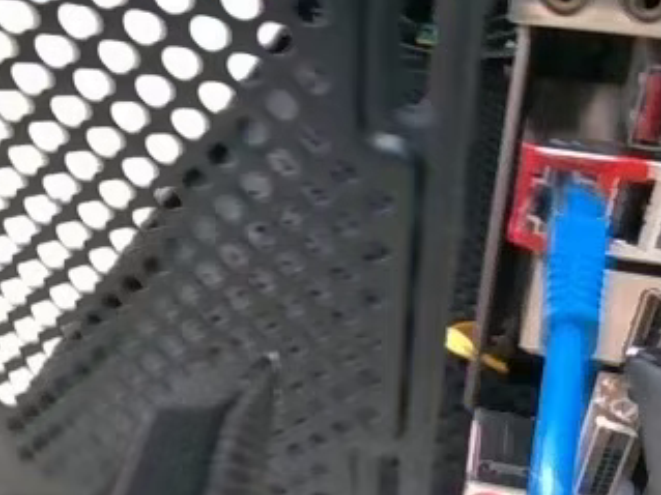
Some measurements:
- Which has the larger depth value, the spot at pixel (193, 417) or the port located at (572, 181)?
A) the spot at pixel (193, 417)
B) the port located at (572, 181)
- B)
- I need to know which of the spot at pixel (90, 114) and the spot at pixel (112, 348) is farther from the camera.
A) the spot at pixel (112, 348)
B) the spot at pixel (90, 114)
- A)
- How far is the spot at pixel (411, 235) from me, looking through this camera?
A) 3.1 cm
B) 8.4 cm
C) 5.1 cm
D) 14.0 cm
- D)
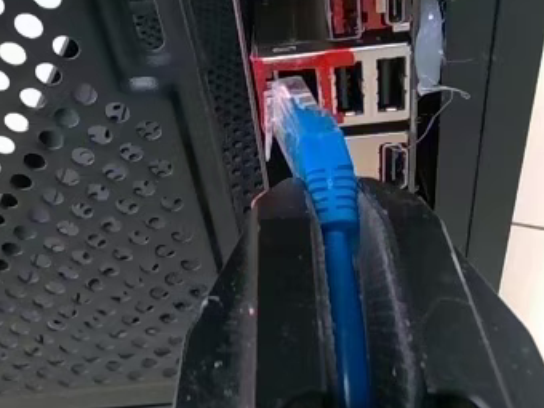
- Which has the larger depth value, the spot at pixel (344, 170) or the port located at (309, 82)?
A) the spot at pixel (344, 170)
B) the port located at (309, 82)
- B)
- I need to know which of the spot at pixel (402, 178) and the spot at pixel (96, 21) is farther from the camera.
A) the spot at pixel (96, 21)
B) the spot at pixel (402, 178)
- B)
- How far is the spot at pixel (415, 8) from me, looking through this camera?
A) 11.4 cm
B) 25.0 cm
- A)
